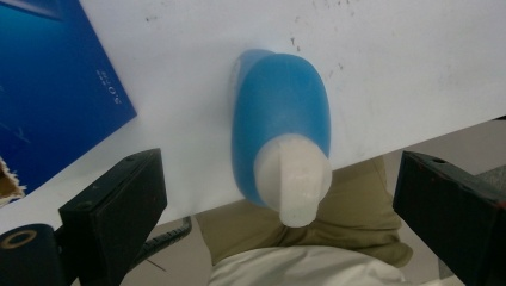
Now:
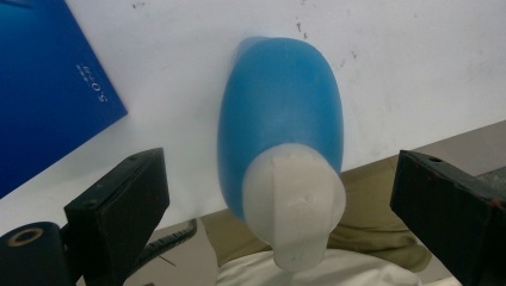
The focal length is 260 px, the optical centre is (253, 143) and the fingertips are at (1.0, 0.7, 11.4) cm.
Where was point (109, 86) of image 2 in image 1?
[121, 89]
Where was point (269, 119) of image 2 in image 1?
[274, 115]
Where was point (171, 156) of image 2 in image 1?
[178, 155]
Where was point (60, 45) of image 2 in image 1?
[83, 52]
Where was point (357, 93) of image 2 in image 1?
[343, 100]
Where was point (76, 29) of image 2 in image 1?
[94, 38]
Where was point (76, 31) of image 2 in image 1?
[94, 40]
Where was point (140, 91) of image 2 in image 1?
[150, 95]
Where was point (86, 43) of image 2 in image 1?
[102, 50]
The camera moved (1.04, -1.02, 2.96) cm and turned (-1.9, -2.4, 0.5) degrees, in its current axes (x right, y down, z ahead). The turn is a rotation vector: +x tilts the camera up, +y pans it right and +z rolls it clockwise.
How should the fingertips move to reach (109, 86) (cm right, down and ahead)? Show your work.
In image 1: (121, 89)
Lens distortion: small
Without the rotation = (121, 89) rotated by (1.9, 2.4, -0.5) degrees = (133, 82)
Shift in x = 133 − 109 = 24 px
Pixels from centre = 133 − 253 = -120 px
Depth = (focal length × move right − pixels from centre × move ahead) ÷ shift = (260 × 1.04 − (-120) × 2.96) ÷ 24 = (270.4 − (-355.2)) ÷ 24 = 625.6 ÷ 24 = 26.1 cm
Right of the camera = (x − centre x) × depth ÷ focal length = (109 − 253) × 26.1 ÷ 260 = -14.5 cm
Down from the camera = (y − centre y) × depth ÷ focal length = (86 − 143) × 26.1 ÷ 260 = -5.7 cm
Offset = (right, down, depth) − fingertips = (-14.5, -5.7, 26.1) − (1.0, 0.7, 11.4) = (-15.5, -6.4, 14.7) cm
Is that point where the fingertips would close? no
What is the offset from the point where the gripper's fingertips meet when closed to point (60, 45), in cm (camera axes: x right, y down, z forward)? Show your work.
In image 1: (83, 52)
Lens distortion: small
Without the rotation = (83, 52) rotated by (1.9, 2.4, -0.5) degrees = (95, 46)
Shift in x = 95 − 60 = 35 px
Pixels from centre = 95 − 253 = -158 px
Depth = (focal length × move right − pixels from centre × move ahead) ÷ shift = (260 × 1.04 − (-158) × 2.96) ÷ 35 = (270.4 − (-467.68)) ÷ 35 = 738.08 ÷ 35 = 21.1 cm
Right of the camera ≈ -15.9 cm
Down from the camera ≈ -8.0 cm
Offset = (right, down, depth) − fingertips = (-15.9, -8.0, 21.1) − (1.0, 0.7, 11.4) = (-16.9, -8.7, 9.7) cm
Is that point where the fingertips would close? no
